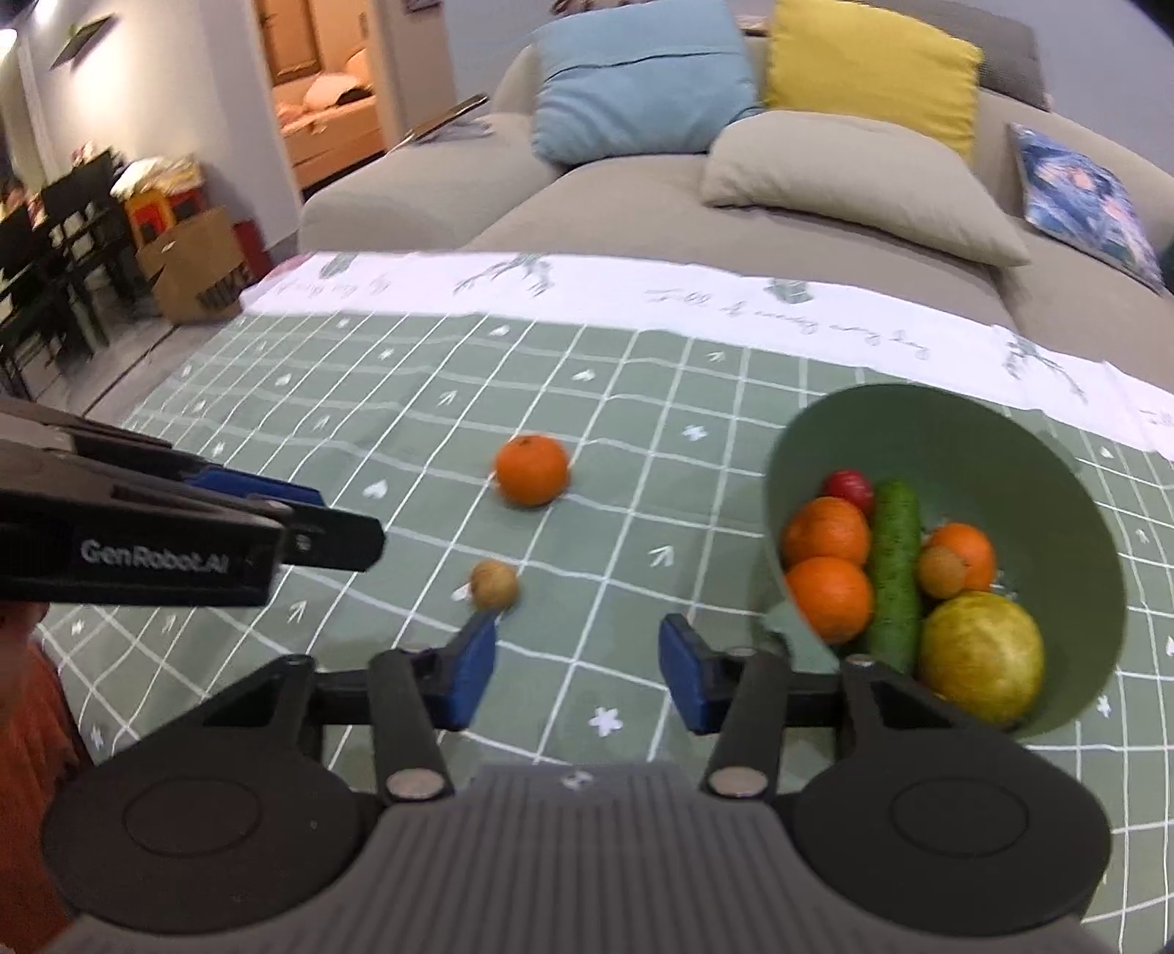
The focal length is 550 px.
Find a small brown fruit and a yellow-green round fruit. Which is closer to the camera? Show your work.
Small brown fruit: at (494, 584), depth: about 27.0 cm
Yellow-green round fruit: at (980, 665), depth: about 17.4 cm
Compare the depths: 17.4 < 27.0
Closer to the camera: yellow-green round fruit
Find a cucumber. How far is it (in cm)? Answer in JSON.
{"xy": [894, 566], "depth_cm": 23.4}
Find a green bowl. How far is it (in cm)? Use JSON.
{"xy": [1028, 456], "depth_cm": 22.8}
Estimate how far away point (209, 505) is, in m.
0.10
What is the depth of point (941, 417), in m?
0.26
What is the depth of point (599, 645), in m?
0.27
